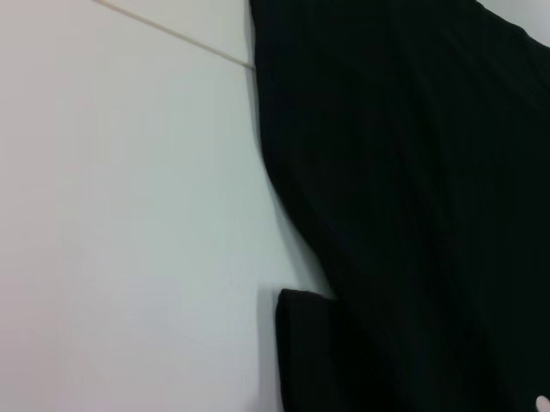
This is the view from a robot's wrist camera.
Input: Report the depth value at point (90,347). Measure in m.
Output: 0.178 meters
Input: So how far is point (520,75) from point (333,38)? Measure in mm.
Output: 255 millimeters
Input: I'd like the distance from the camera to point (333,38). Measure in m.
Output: 0.373 meters
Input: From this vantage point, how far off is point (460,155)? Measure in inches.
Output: 14.8 inches
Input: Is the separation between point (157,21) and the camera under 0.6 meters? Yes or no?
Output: Yes
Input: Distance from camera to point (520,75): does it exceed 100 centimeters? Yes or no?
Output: No
